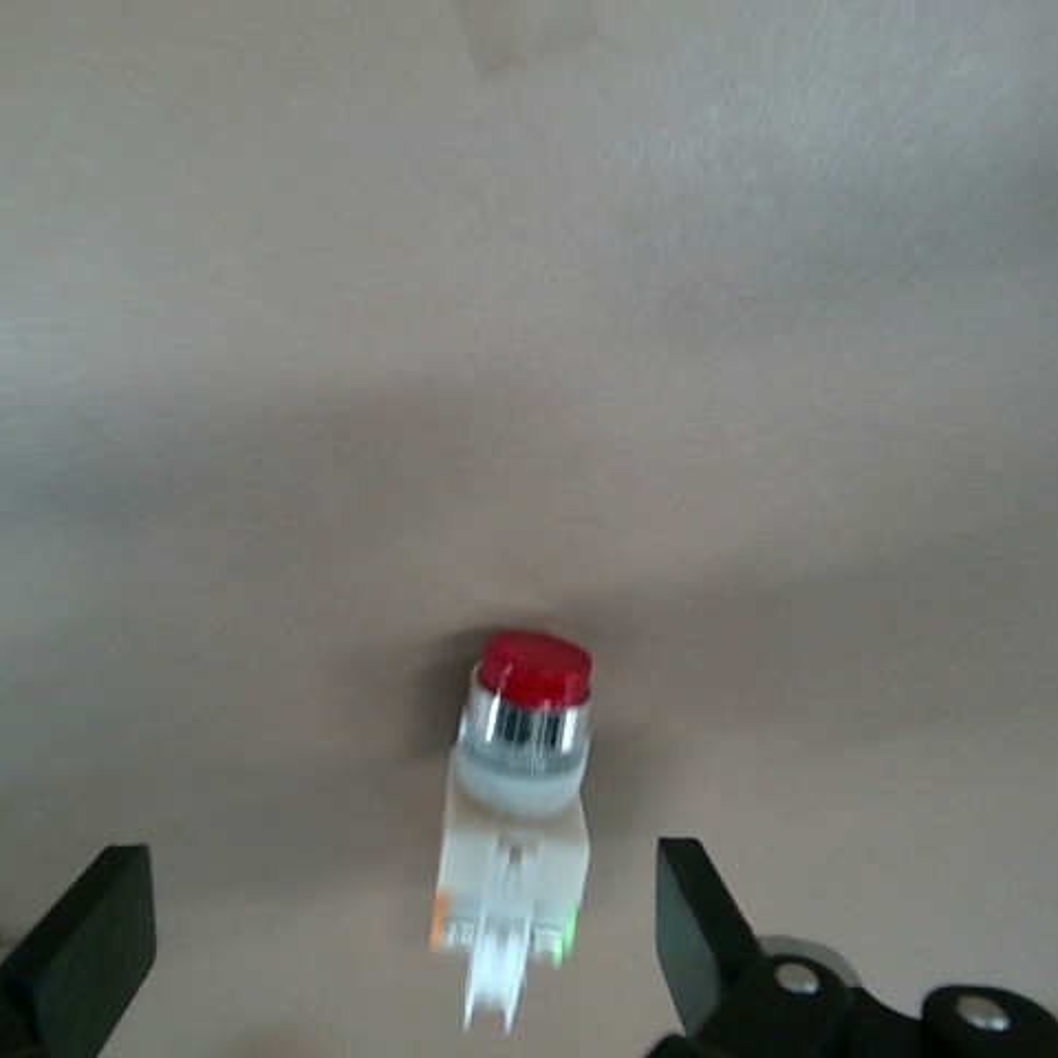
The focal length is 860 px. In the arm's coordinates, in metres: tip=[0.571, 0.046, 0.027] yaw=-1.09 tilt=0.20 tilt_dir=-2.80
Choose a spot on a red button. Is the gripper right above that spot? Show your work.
Red button: at (519, 827)
Spot straight below the gripper: (424, 751)
Gap right in the image ≈ 0.022 m
Gap up in the image ≈ -0.004 m
Image right, in the arm's axes = (cos(yaw), sin(yaw)) = (cos(-1.09), sin(-1.09)) = (0.462, -0.887)
Image up, in the arm's axes = (-sin(yaw), cos(yaw)) = (0.887, 0.462)
Move = gap right · image right + gap up · image up = 0.022 · (0.462, -0.887) + (-0.004) · (0.887, 0.462) = (0.007, -0.021) m
Target = tip + move = (0.571, 0.046) + (0.007, -0.021) = (0.578, 0.025) m
Distance to move = √(0.007² + (-0.021)²) = 0.022 m
Lined up (within 0.02 m)? 0.022 ≥ 0.02, so no
